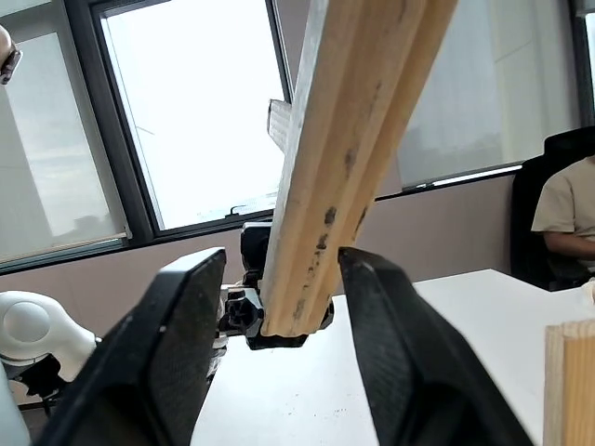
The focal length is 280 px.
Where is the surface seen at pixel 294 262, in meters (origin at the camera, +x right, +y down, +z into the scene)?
(0.003, 0.010, 0.124)

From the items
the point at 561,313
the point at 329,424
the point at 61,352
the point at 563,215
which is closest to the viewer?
the point at 61,352

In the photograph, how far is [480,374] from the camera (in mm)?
51

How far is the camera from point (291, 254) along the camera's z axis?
0.123m

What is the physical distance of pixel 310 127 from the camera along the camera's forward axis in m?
0.099

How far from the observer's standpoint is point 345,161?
0.338 ft

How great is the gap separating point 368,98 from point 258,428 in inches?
19.67

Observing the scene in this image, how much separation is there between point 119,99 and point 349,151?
1805 millimetres

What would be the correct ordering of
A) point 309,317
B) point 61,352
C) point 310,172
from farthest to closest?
point 61,352 > point 309,317 > point 310,172

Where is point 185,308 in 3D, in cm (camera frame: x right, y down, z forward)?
(-2.5, 1.7, 7.0)

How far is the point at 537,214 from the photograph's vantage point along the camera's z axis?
1.087m

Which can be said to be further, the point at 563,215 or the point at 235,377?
the point at 563,215

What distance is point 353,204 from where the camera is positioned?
11.0 centimetres

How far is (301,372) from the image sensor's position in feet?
1.841

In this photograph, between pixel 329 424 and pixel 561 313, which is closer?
pixel 329 424

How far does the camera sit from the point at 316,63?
9.1cm

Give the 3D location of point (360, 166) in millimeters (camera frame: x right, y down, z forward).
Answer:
(27, -27, 104)

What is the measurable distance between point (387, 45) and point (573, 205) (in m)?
1.357

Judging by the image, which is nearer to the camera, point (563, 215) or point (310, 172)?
point (310, 172)

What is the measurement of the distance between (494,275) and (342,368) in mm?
562

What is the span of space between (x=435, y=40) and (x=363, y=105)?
2.7cm

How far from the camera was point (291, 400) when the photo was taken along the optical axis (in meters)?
0.490

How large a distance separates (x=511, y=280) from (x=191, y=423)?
92.5 cm
